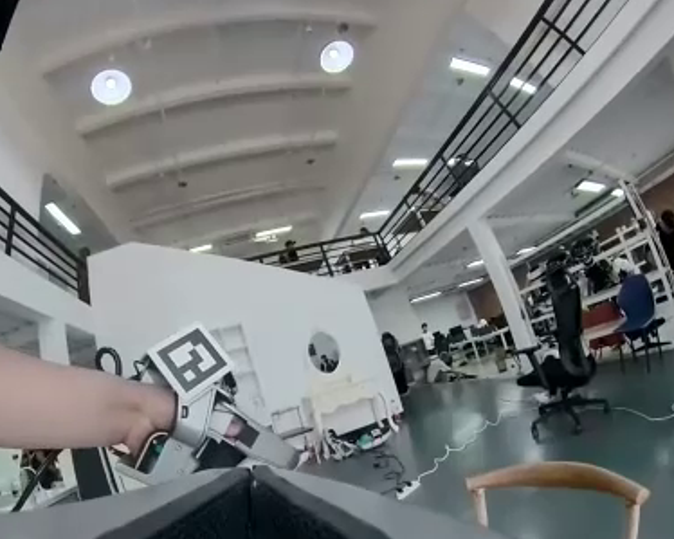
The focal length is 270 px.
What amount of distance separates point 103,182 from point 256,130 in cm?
340.8

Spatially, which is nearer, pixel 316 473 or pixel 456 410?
pixel 316 473

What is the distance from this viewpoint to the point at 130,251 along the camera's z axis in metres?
3.162

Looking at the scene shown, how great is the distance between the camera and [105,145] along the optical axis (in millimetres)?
3951

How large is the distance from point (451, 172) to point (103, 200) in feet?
20.381

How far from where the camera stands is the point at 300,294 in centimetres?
367.0

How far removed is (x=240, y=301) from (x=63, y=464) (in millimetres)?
2746

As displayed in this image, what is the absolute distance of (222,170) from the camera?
592.6 centimetres

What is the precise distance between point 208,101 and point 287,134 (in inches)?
76.82

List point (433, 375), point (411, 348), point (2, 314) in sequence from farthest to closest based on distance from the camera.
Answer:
point (411, 348) → point (433, 375) → point (2, 314)

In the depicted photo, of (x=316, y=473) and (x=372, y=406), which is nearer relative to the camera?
(x=316, y=473)

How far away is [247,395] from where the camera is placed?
9.233 ft

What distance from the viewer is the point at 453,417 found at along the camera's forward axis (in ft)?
9.535

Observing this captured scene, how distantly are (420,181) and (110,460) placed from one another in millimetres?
5757

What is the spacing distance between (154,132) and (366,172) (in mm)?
4418

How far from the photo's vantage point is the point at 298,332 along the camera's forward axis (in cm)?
342.8

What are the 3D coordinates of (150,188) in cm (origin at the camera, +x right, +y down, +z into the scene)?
(-398.3, -204.7, 524.2)

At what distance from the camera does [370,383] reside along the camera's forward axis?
3204 mm

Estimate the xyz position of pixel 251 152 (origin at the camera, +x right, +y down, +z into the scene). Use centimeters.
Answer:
(-173.5, -264.4, 581.8)

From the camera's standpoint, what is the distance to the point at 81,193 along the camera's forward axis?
133.84 inches

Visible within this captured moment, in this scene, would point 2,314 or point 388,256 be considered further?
point 388,256

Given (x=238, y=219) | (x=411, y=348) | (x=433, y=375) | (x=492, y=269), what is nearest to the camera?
(x=492, y=269)

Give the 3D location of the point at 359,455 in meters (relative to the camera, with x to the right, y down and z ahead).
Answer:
(0.335, 1.862, 2.464)
